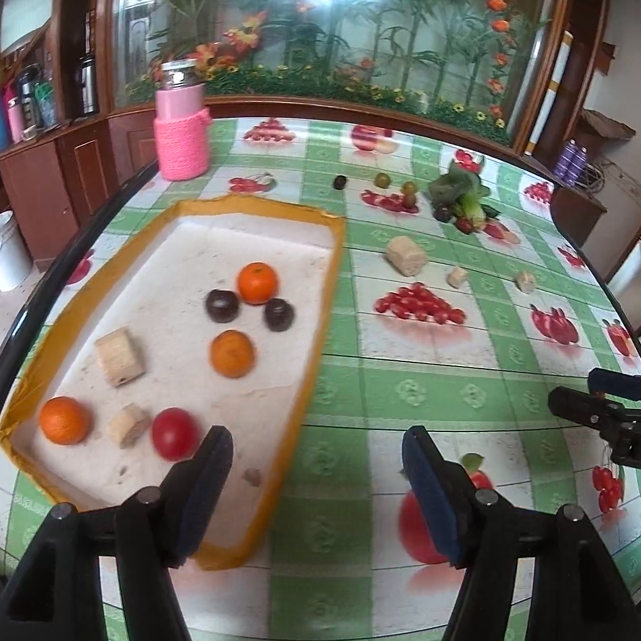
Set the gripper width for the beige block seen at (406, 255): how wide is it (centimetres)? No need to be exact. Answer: about 4 centimetres
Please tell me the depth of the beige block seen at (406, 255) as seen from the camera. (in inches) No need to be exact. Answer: about 12 inches
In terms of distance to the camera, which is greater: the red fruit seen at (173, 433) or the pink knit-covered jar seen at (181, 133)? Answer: the pink knit-covered jar
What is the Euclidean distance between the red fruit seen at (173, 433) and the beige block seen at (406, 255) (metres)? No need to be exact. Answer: about 0.25 metres
